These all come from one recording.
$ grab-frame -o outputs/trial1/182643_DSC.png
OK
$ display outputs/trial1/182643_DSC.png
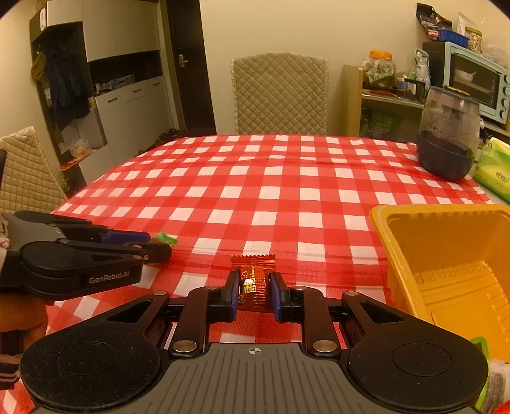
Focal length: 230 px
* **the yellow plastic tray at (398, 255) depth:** 13.6 centimeters
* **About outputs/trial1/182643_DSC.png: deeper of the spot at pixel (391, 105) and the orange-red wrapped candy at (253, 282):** the spot at pixel (391, 105)
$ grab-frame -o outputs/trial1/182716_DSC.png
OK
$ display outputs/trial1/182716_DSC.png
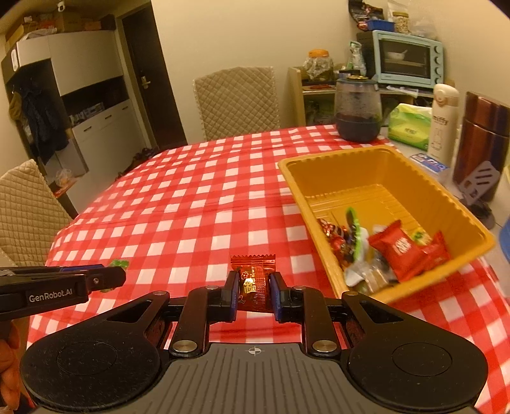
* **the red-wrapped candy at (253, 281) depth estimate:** 13.1 centimeters
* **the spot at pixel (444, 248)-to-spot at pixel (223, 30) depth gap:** 84.1 centimeters
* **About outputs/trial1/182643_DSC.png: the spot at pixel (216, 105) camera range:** 125.6 centimeters
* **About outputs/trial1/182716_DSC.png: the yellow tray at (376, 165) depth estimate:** 37.7 centimeters
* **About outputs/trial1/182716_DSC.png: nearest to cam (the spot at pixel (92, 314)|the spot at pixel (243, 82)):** the spot at pixel (92, 314)
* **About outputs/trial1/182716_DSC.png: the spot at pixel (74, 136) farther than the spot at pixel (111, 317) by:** 162.0 centimeters
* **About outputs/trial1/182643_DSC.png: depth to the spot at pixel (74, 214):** 33.4 centimeters
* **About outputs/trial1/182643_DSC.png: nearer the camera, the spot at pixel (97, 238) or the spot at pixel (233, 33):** the spot at pixel (97, 238)
